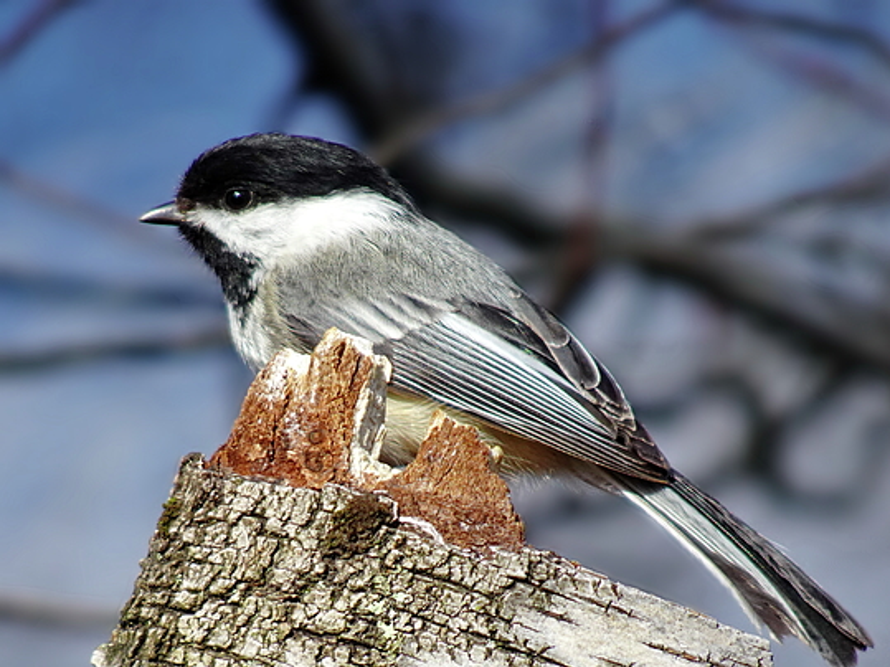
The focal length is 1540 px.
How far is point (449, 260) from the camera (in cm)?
24.6
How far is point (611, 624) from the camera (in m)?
0.179
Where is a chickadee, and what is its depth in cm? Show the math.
Pixel: (458, 347)
Edge pixels: (195, 164), (869, 644)
Size in pixels = √((869 - 195)² + (644 - 164)²) = 827 px
Actual size ≈ 12.8 cm
Distance = focal length · actual size / size in pixels = 1540 · 12.8 / 827 = 23.8 cm
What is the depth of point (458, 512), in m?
0.187
